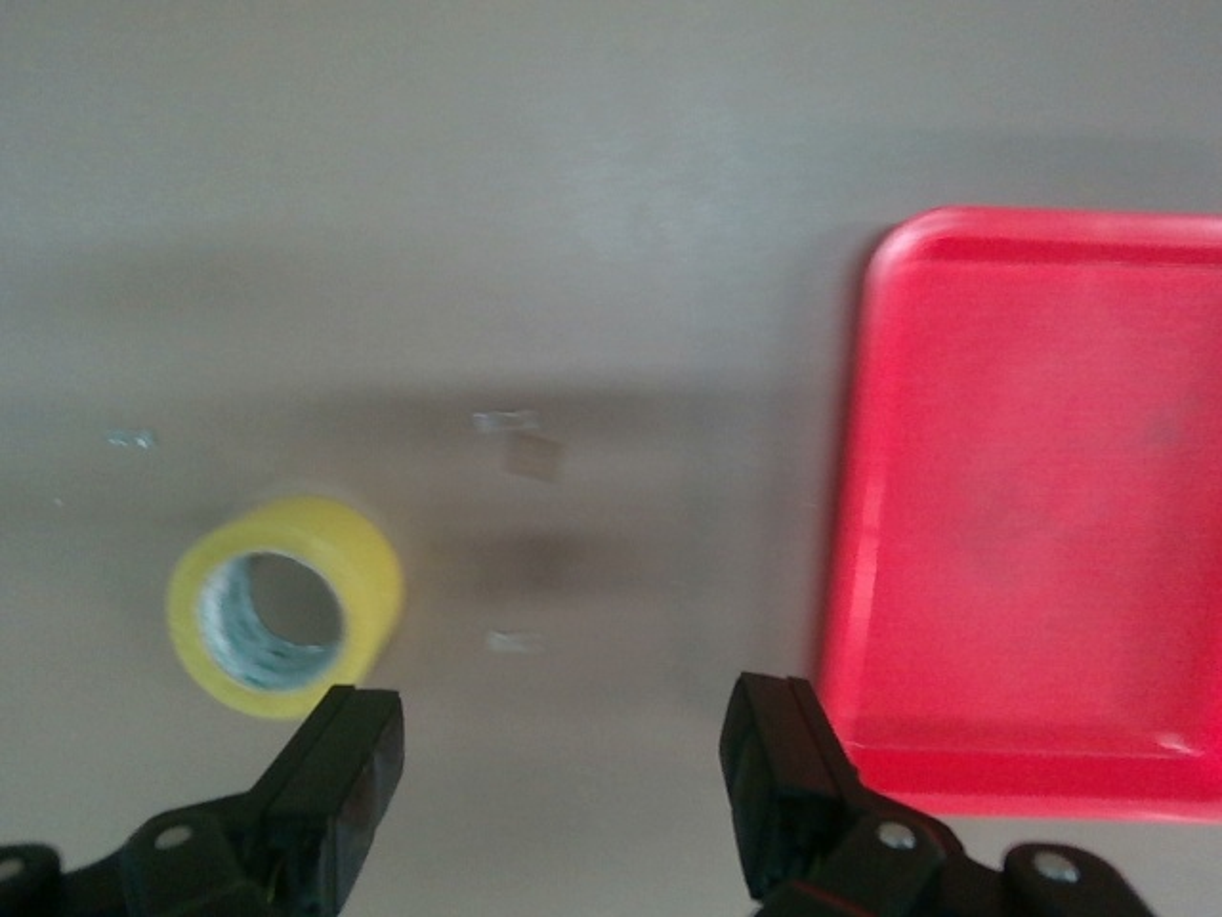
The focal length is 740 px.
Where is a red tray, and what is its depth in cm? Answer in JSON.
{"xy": [1032, 499], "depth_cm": 40.5}
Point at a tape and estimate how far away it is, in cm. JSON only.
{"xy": [289, 606], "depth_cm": 42.7}
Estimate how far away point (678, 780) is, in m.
0.449
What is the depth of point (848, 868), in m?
0.124
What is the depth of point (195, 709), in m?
0.442
